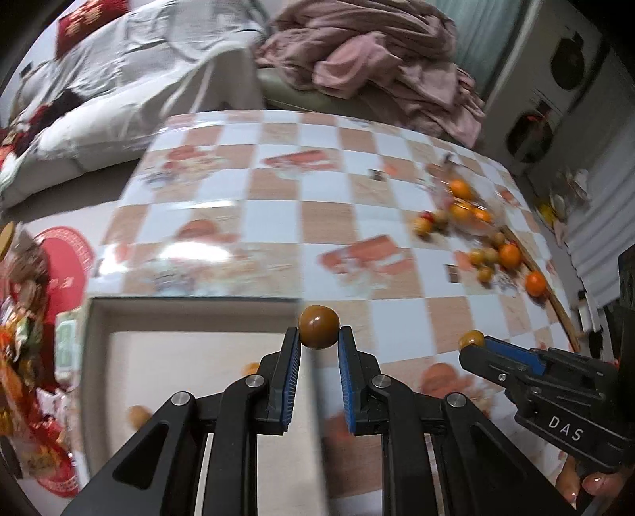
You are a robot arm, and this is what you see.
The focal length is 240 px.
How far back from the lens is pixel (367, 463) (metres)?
0.164 m
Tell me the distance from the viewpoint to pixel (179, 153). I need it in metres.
0.306 m
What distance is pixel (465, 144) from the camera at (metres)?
0.689 m
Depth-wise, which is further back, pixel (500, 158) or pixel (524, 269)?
pixel (500, 158)
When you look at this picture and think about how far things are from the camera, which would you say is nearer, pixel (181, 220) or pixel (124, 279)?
pixel (124, 279)
